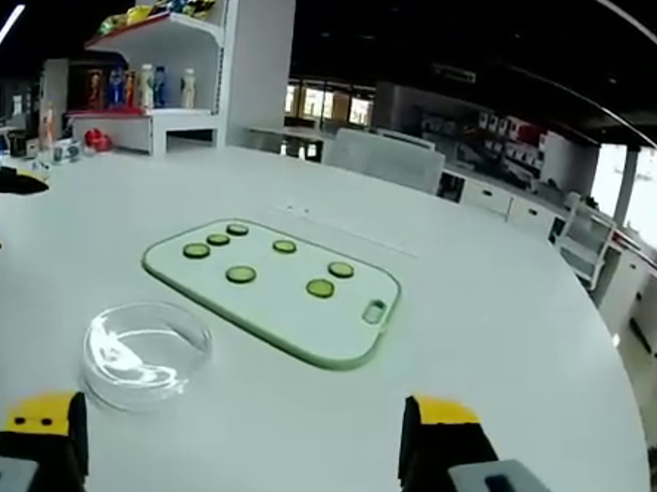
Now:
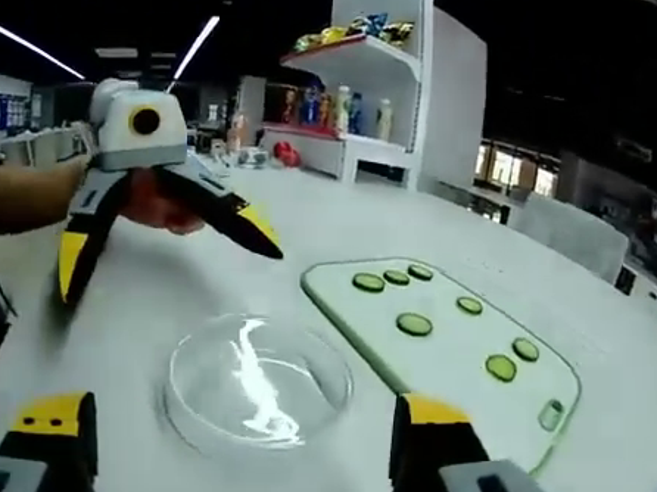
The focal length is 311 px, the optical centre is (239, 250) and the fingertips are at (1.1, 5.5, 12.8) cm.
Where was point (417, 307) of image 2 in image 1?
[240, 259]
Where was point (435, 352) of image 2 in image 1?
[262, 291]
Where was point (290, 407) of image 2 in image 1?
[169, 361]
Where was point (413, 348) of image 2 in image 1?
[244, 293]
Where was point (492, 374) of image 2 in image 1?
[313, 295]
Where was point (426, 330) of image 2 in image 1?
[251, 276]
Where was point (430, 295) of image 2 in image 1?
[249, 246]
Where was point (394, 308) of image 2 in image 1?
[221, 266]
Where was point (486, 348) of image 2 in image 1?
[305, 276]
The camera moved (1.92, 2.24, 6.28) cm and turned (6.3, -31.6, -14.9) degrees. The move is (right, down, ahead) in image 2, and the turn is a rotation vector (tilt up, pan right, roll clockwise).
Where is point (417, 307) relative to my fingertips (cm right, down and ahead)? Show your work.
In image 1: (240, 259)
Lens distortion: too large to triangulate
Depth by eye ~ 25.9 cm
Right of the camera ~ 17.0 cm
Down from the camera ~ 5.4 cm
Offset = (right, down, depth) - fingertips = (17.0, 5.4, 25.9) - (1.1, 5.5, 12.8) = (15.9, -0.1, 13.1) cm
If I closed now, would that point be between the fingertips? no
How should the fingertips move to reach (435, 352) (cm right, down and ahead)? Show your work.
In image 1: (262, 291)
Lens distortion: too large to triangulate
Depth by eye ~ 19.7 cm
Right of the camera ~ 15.1 cm
Down from the camera ~ 8.0 cm
Offset = (right, down, depth) - fingertips = (15.1, 8.0, 19.7) - (1.1, 5.5, 12.8) = (14.0, 2.5, 6.9) cm
If I closed now, would that point be between the fingertips? no
